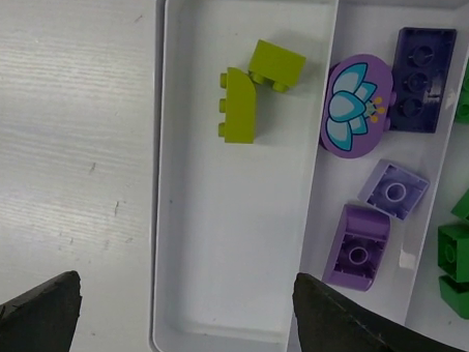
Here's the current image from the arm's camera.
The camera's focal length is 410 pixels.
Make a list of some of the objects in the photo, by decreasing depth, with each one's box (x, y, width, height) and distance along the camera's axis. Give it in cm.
1. purple toy block: [322, 205, 68, 86], 28.8 cm
2. purple toy block: [358, 159, 71, 62], 27.9 cm
3. green toy block: [218, 67, 38, 77], 26.2 cm
4. lavender toy block: [389, 28, 68, 105], 25.9 cm
5. lime green toy block: [248, 39, 57, 53], 25.2 cm
6. lavender toy block: [320, 54, 74, 104], 25.1 cm

